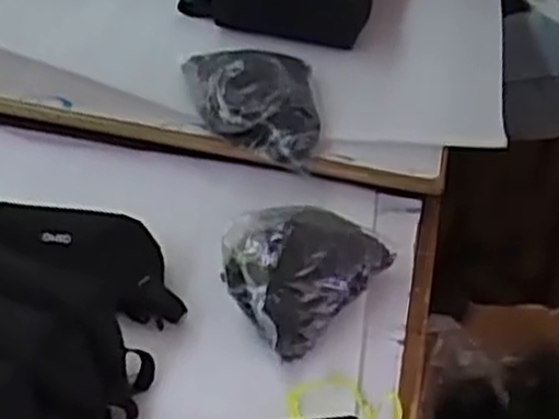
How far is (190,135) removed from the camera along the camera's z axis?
0.90m

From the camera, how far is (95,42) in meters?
1.08

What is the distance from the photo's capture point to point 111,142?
3.034ft

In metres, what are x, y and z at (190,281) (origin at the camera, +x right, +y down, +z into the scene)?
(-0.079, 0.065, 0.779)

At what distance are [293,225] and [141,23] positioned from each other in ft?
1.34

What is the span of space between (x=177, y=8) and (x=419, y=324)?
19.37 inches

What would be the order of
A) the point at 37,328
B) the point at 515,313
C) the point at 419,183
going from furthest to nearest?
the point at 515,313
the point at 419,183
the point at 37,328

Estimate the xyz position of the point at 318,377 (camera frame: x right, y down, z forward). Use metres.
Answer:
(0.033, 0.142, 0.734)

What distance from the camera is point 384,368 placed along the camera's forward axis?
752 millimetres

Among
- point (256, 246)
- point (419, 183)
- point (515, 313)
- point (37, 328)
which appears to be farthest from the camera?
point (515, 313)

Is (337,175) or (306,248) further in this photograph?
(337,175)

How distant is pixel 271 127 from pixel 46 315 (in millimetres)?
315

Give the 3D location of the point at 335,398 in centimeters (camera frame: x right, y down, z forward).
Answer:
(4.5, 15.2, 70.0)

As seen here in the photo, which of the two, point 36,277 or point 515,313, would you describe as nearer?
point 36,277

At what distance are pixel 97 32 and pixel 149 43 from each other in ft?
0.27

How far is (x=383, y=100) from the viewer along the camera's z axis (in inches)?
53.05

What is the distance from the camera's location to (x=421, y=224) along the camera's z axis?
89.8 centimetres

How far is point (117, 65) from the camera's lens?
1075 mm

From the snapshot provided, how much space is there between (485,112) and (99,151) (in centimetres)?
67.5

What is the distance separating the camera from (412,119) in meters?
1.41

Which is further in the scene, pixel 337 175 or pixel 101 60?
pixel 101 60

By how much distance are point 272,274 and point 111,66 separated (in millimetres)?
472

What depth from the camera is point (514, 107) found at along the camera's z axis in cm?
131.9
